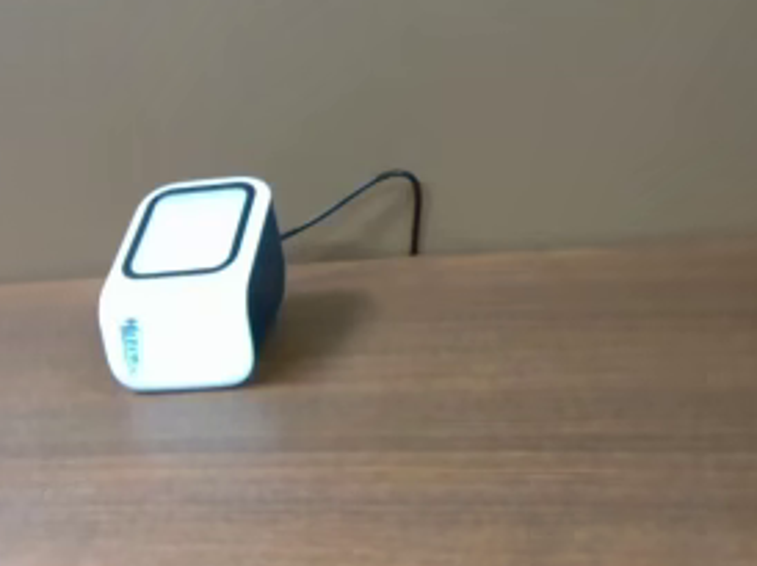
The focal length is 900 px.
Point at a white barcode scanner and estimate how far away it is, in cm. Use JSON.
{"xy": [194, 285], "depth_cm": 50.0}
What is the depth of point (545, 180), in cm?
61.5
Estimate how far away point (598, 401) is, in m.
0.451
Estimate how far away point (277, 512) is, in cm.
40.8
